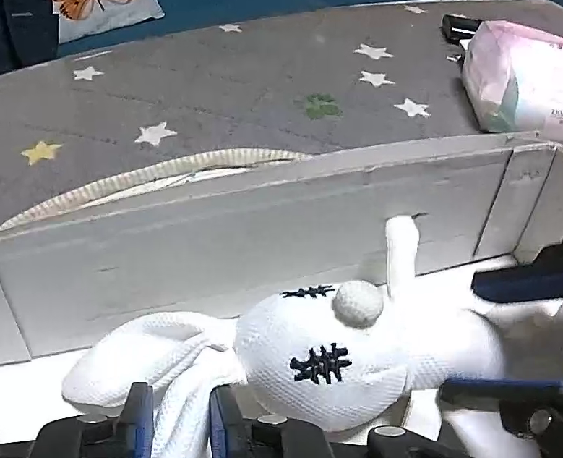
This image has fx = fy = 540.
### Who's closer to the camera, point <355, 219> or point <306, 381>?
point <306, 381>

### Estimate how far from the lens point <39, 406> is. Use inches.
6.9

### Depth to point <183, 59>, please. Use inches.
15.5

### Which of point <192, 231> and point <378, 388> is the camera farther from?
point <192, 231>

